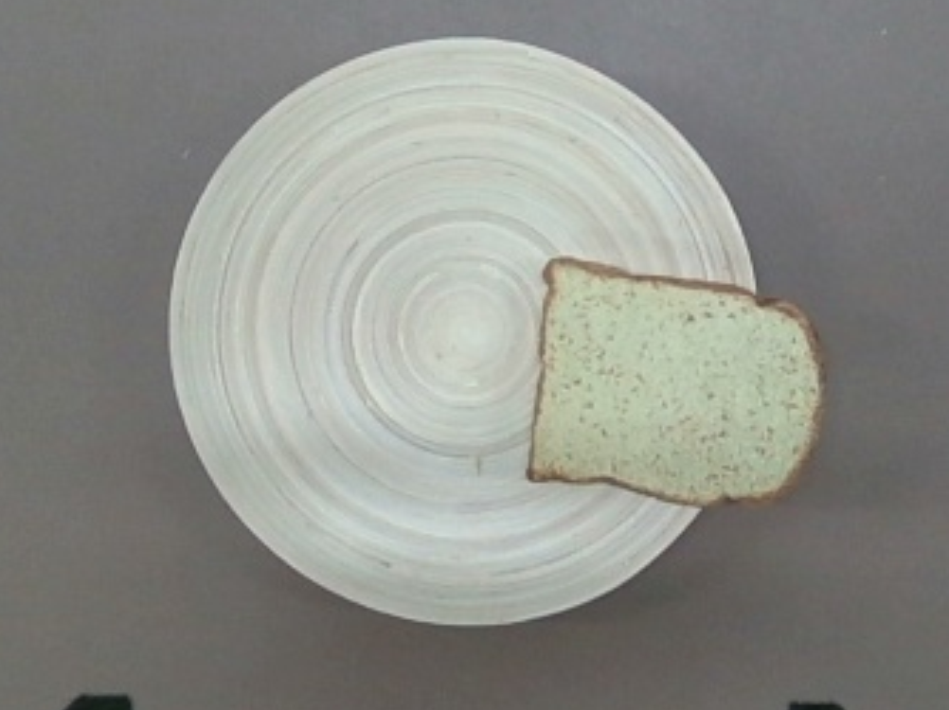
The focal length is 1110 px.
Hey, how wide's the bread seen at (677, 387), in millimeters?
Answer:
My estimate is 138 millimeters.
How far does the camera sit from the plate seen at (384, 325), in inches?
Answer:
It's 23.0 inches away.
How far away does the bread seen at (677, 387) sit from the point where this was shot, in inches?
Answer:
Looks like 21.2 inches.
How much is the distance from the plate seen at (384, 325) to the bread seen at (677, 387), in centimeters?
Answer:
Looks like 15.8 centimeters.
